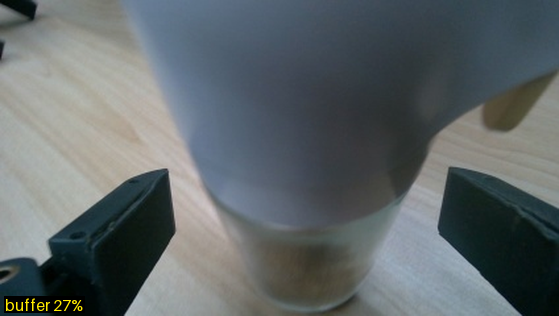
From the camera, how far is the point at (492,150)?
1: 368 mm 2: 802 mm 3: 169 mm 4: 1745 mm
3
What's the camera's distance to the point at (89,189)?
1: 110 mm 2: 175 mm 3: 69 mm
2
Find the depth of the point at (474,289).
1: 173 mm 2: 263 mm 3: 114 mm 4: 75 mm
3
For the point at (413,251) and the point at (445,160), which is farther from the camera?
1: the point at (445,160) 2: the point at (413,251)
1
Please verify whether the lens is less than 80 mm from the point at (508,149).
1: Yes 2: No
2
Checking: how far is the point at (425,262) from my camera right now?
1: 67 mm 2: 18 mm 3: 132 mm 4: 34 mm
3
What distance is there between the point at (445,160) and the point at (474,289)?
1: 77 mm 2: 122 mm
1
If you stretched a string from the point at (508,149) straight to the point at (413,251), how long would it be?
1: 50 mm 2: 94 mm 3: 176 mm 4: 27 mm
2
